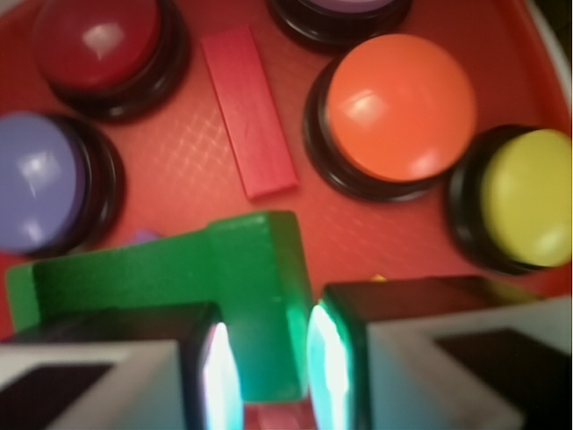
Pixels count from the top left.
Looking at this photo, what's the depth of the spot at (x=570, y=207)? 5.2 in
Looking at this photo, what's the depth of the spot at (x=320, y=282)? 6.6 in
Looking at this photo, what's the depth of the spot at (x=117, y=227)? 6.5 in
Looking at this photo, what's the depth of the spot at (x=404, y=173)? 5.3 in
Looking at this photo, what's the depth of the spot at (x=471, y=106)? 5.3 in
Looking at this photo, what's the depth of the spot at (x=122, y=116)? 6.4 in
